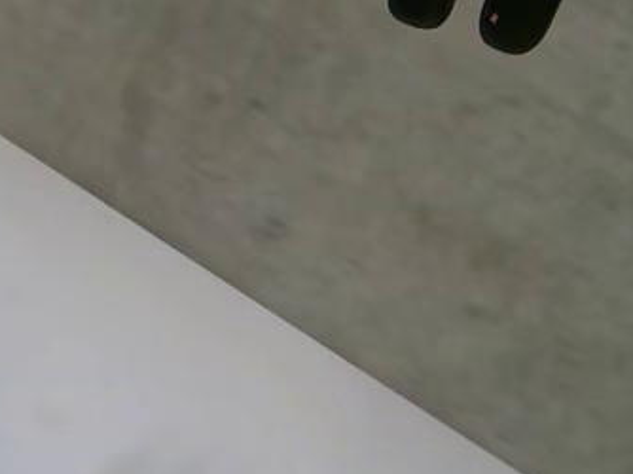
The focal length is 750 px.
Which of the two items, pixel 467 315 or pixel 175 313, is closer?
pixel 175 313

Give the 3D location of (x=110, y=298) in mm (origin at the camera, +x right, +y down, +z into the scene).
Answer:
(-163, 49, 583)

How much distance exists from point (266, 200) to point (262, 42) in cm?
15.1

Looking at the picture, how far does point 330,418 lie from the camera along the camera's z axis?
2.001 feet

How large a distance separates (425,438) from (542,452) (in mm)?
124

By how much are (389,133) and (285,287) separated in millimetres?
180

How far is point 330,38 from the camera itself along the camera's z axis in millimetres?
687

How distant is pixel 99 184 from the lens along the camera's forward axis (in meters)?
0.754

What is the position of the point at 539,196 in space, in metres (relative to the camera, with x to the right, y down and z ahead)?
(0.193, -0.037, 0.683)

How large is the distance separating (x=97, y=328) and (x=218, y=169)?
0.248 m

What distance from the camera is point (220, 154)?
0.727m

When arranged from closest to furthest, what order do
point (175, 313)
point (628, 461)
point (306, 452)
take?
point (306, 452) < point (175, 313) < point (628, 461)

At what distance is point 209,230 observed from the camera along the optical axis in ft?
2.438

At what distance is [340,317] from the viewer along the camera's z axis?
0.736m

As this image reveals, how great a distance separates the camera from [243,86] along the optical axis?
27.94 inches

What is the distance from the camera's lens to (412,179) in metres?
0.699

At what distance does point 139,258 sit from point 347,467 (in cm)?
26.5

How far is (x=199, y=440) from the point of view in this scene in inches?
18.88

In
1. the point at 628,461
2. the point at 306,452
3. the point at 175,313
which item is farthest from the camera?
the point at 628,461

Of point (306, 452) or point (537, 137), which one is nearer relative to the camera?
point (306, 452)

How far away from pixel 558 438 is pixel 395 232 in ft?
0.770

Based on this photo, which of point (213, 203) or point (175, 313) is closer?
point (175, 313)

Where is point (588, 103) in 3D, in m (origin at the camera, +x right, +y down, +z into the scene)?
(0.230, -0.115, 0.662)
